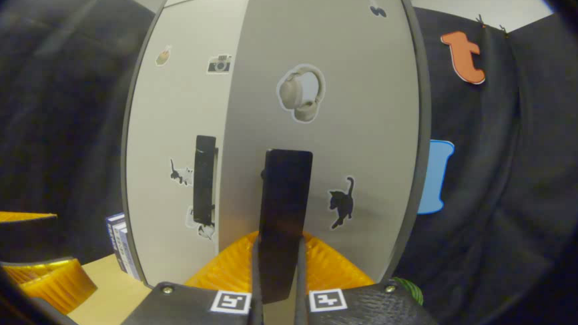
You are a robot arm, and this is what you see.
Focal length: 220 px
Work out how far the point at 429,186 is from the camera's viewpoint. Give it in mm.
649 mm.
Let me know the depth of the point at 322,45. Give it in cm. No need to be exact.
17 cm.
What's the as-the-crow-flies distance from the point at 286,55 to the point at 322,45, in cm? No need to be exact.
4 cm.
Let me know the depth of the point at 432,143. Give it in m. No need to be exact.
0.63 m.
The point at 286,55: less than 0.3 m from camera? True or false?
True.
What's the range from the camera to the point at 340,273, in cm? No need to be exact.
9 cm.
